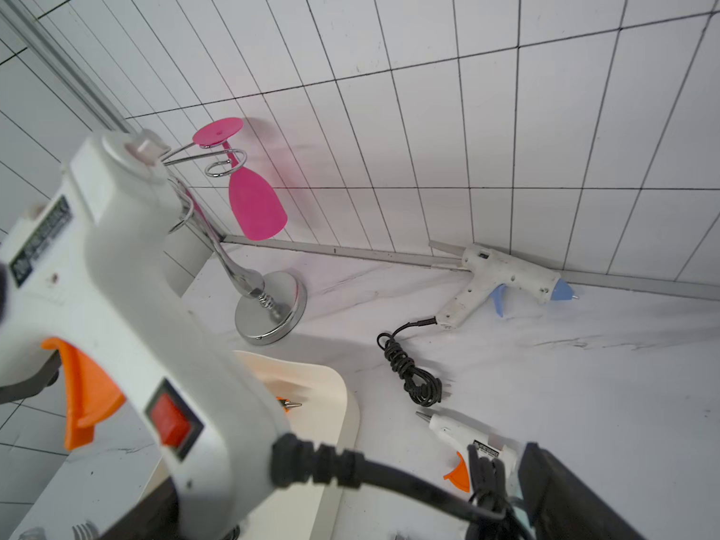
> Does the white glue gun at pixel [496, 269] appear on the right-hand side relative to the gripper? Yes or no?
Yes
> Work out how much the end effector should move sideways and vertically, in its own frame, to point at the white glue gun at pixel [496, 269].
178 millimeters right, then 106 millimeters down
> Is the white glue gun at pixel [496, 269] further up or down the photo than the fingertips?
Up
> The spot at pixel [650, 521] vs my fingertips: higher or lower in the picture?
Lower
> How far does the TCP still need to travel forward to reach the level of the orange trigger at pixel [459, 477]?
Approx. 183 millimeters
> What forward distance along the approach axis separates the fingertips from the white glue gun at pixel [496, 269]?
Approx. 376 millimeters
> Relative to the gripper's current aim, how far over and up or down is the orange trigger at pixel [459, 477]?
97 millimeters right, then 274 millimeters down
